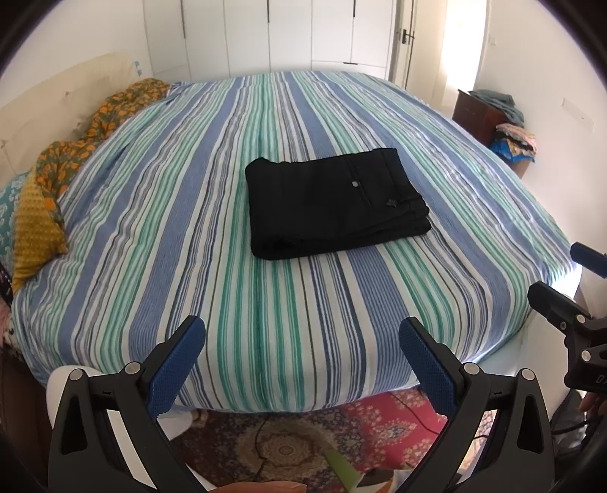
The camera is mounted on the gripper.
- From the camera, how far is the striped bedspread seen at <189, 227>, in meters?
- About 0.458 metres from the camera.
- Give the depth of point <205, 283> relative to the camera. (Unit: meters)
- Around 0.365 metres.
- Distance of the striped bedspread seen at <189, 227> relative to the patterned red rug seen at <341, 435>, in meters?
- I'd say 0.739 metres.
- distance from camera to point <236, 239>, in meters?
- Approximately 0.425 metres.
